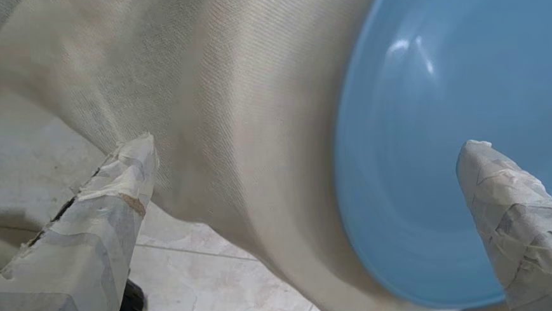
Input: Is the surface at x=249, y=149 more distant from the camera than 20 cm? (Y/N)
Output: N
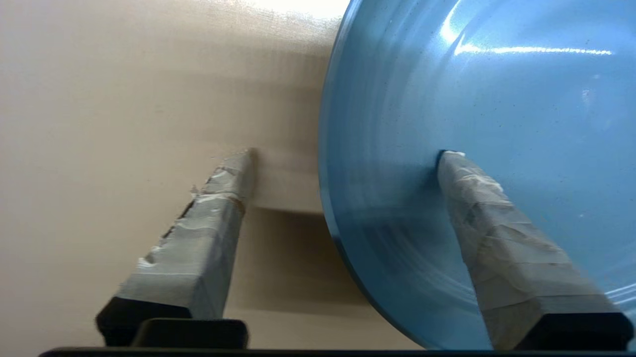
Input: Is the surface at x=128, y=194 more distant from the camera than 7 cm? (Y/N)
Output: Y
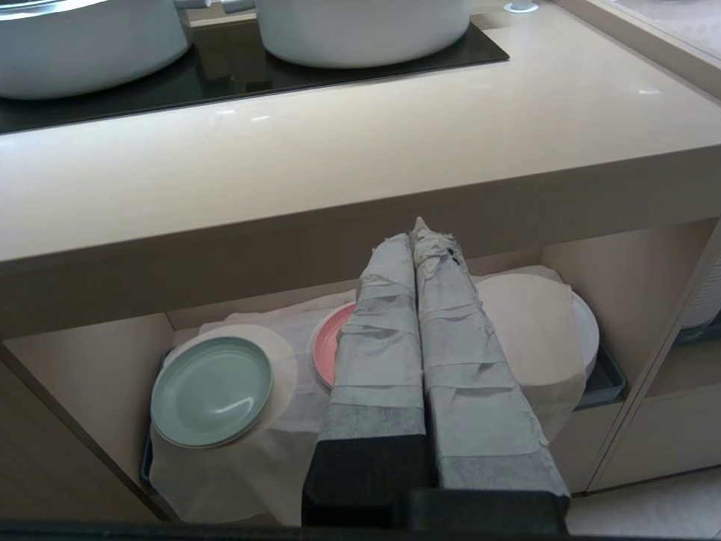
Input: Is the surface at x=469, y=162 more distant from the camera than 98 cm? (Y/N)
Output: N
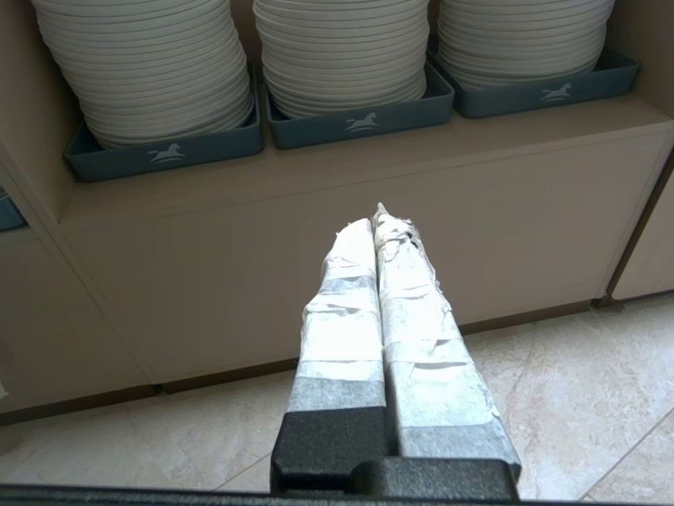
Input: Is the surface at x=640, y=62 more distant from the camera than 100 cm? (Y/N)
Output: N
